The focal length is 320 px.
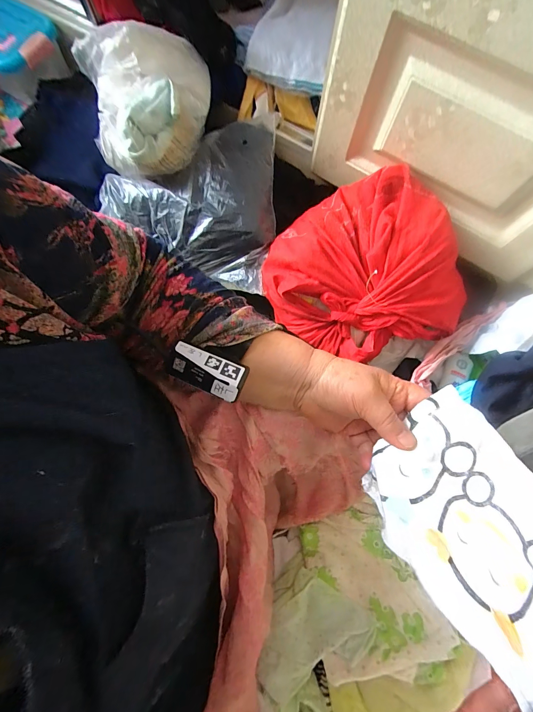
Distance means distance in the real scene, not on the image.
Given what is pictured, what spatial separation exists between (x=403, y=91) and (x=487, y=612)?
0.517m

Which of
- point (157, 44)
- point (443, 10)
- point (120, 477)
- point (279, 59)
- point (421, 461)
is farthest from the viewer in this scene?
point (279, 59)

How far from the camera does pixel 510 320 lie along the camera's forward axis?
507 millimetres

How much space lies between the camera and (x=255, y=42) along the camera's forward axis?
1.610ft

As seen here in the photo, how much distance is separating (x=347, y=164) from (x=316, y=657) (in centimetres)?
65.0

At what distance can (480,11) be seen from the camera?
11.35 inches

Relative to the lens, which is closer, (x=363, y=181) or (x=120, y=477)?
(x=120, y=477)

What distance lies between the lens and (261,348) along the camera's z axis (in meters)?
0.296

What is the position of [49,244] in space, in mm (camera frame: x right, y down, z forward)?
(-136, -70, 198)

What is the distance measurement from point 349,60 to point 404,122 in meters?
0.098

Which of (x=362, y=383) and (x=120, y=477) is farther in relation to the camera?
(x=362, y=383)

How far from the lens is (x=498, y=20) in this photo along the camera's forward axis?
0.947 feet

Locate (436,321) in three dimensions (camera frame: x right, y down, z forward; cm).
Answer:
(25.6, -5.3, 47.5)

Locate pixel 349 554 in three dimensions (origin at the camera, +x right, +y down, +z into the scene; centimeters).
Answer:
(10.4, 24.8, 39.4)

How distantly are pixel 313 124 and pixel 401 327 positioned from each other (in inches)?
14.73

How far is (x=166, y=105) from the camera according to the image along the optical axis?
400 mm

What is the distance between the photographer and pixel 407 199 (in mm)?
433

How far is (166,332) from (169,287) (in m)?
0.041

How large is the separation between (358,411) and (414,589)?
0.251m

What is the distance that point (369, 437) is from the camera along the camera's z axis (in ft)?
1.068

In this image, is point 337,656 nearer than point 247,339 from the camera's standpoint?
No

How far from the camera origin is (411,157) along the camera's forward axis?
438 mm

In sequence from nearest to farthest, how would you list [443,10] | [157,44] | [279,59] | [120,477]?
[120,477] < [443,10] < [157,44] < [279,59]
